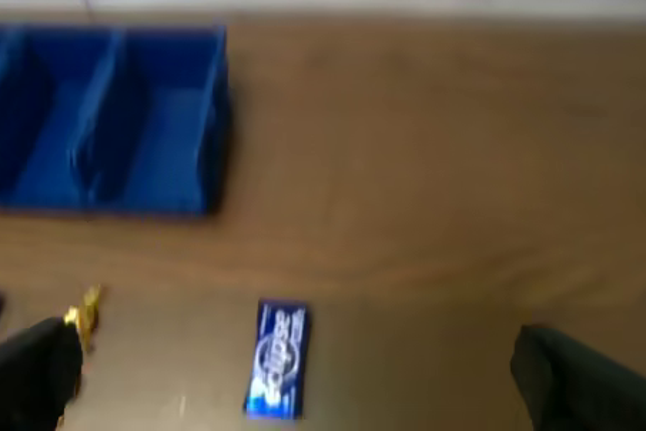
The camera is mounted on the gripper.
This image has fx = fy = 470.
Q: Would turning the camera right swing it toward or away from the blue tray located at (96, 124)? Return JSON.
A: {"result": "away from"}
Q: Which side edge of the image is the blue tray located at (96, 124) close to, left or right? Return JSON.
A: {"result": "left"}
